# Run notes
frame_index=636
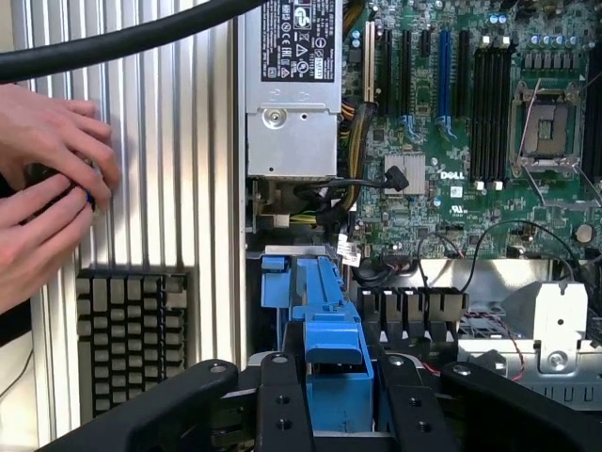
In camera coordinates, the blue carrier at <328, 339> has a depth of 11.8 centimeters.
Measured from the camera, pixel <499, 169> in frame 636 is 40.6 centimeters away.
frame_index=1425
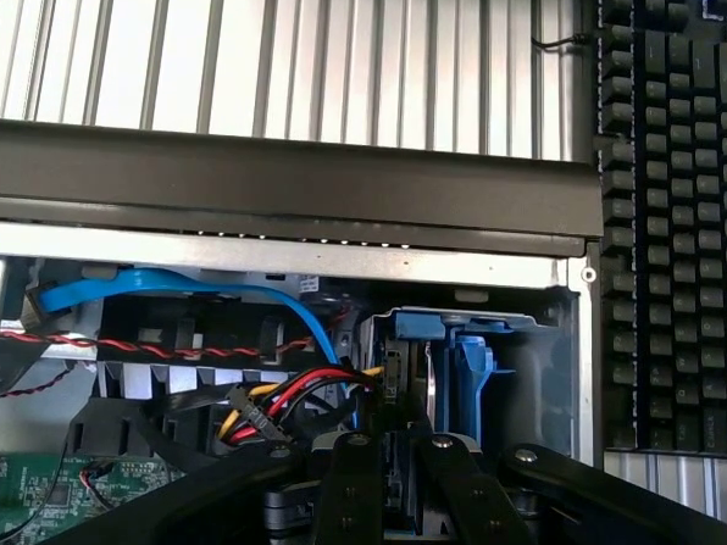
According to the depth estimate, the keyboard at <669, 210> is 32.2 centimeters from the camera.
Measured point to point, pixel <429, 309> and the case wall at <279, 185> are 6.7 centimeters apart.
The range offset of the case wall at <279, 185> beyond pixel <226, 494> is 7.0 centimeters.
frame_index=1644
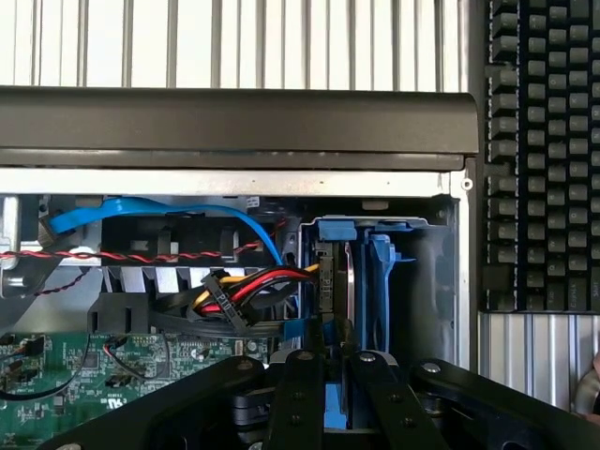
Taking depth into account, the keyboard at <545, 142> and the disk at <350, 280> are 24.0 centimeters apart.
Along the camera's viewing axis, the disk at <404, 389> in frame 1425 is 17.1 centimeters out.
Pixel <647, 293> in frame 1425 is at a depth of 31.1 centimeters.
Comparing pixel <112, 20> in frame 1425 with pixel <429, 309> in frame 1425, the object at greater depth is pixel <112, 20> in frame 1425.
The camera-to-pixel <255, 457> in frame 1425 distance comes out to 10.2 centimeters.
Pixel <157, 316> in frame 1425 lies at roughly 21.5 centimeters from the camera.
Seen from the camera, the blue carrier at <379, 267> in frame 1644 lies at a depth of 19.5 centimeters.
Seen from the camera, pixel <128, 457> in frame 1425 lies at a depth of 28.5 centimeters.
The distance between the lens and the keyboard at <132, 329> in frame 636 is 41.0 centimeters.
